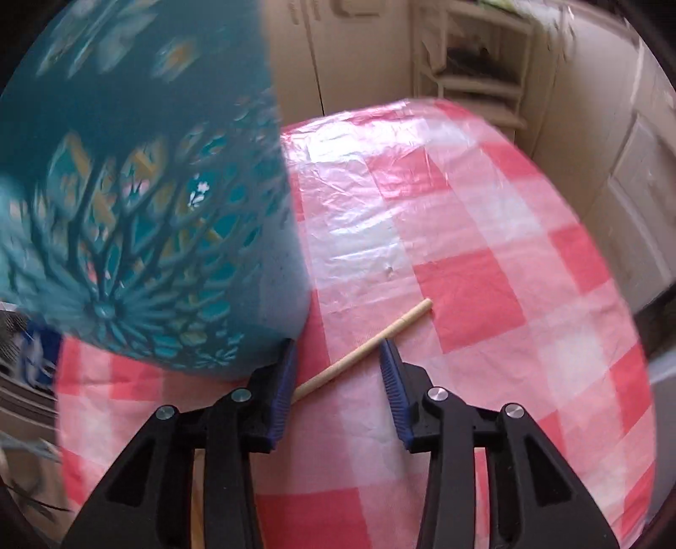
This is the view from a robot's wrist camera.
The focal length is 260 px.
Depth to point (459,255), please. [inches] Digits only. 5.9
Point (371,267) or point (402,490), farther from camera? point (371,267)
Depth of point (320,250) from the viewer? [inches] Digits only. 6.5
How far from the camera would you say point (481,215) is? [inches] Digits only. 6.4
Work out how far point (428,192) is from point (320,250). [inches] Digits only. 3.6
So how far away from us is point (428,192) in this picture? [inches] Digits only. 7.0
